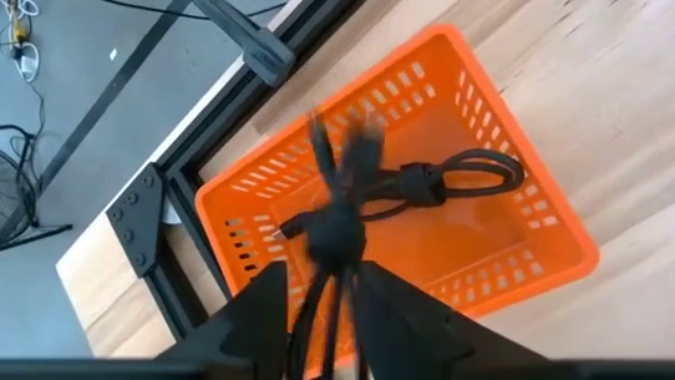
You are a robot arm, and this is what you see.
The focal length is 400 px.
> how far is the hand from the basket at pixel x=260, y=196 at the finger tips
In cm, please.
14.9 centimetres away.
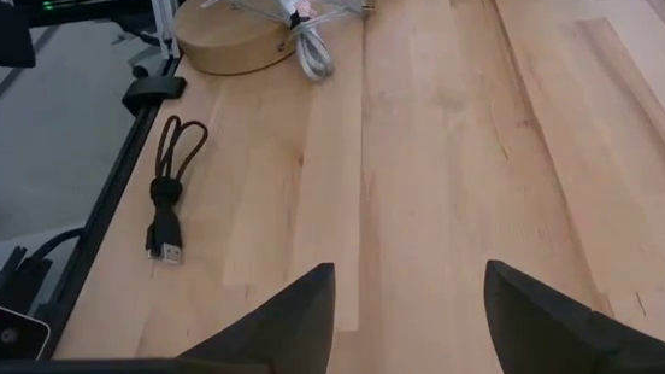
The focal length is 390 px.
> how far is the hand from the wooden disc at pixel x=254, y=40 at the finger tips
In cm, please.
33.0 centimetres away.
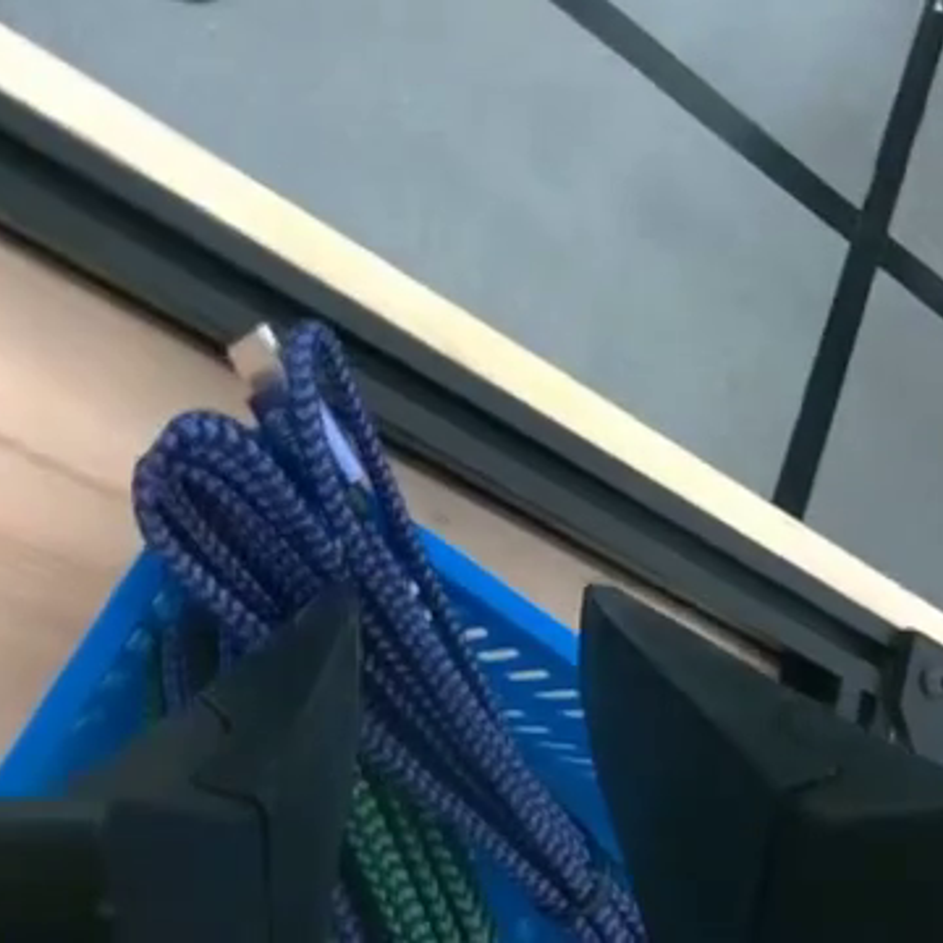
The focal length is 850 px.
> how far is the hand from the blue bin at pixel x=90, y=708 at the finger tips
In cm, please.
5.6 centimetres away.
